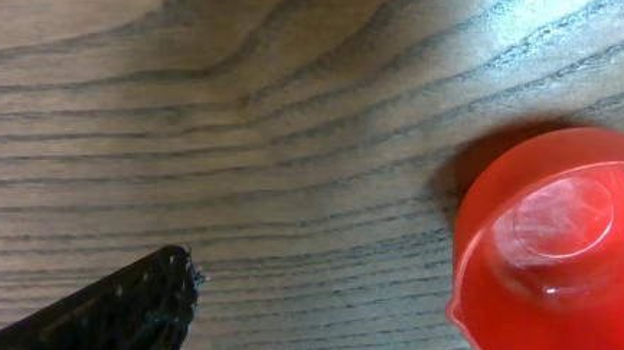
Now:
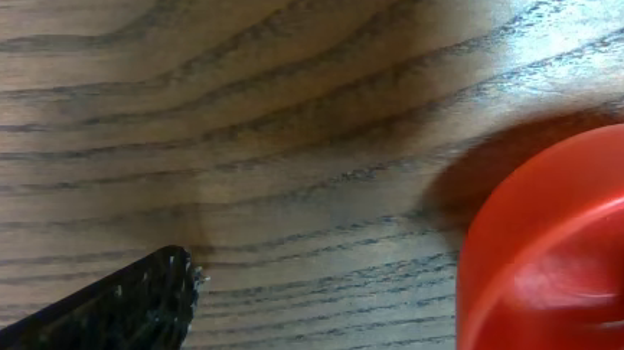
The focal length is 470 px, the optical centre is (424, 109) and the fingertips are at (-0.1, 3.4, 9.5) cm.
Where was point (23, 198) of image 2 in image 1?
[138, 186]
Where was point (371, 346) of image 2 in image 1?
[390, 299]
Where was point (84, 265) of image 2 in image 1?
[179, 237]
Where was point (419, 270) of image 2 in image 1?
[426, 240]
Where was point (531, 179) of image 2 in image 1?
[499, 168]
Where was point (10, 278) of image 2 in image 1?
[125, 246]
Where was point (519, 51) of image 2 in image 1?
[498, 80]
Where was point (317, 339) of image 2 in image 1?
[350, 293]
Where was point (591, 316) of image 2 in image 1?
[554, 272]
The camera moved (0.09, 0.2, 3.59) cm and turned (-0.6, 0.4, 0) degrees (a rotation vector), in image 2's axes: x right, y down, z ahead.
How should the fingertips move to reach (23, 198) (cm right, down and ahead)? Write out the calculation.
Match in image 1: (138, 186)
Lens distortion: small
Without the rotation = (138, 186) rotated by (0.6, -0.4, 0) degrees = (134, 181)
Parallax in x = 134 − 23 = 111 px
Pixels from centre = 134 − 424 = -290 px
Depth = (focal length × move right − pixels from centre × move ahead) / parallax = (470 × 0.09 − (-290) × 3.59) / 111 = (42.3 − (-1041.1)) / 111 = 1083.4 / 111 = 9.8 cm
Right of the camera = (x − centre x) × depth / focal length = (23 − 424) × 9.8 / 470 = -8.4 cm
Down from the camera = (y − centre y) × depth / focal length = (198 − 109) × 9.8 / 470 = 1.9 cm
Offset = (right, down, depth) − fingertips = (-8.4, 1.9, 9.8) − (-0.1, 3.4, 9.5) = (-8.3, -1.5, 0.3) cm
Would the fingertips close on that exact spot? no
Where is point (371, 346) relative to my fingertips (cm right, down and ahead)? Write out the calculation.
Match in image 1: (390, 299)
Lens distortion: small
Without the rotation = (390, 299) rotated by (0.6, -0.4, 0) degrees = (387, 293)
Parallax in y = 293 − 346 = -53 px
Pixels from centre = 293 − 109 = 184 px
Depth = (focal length × move down − pixels from centre × move ahead) / parallax = (470 × 0.2 − 184 × 3.59) / (-53) = (94 − 660.56) / (-53) = -566.56 / (-53) = 10.7 cm
Right of the camera = (x − centre x) × depth / focal length = (371 − 424) × 10.7 / 470 = -1.2 cm
Down from the camera = (y − centre y) × depth / focal length = (346 − 109) × 10.7 / 470 = 5.4 cm
Offset = (right, down, depth) − fingertips = (-1.2, 5.4, 10.7) − (-0.1, 3.4, 9.5) = (-1.1, 2.0, 1.2) cm
Would the fingertips close on that exact spot? no
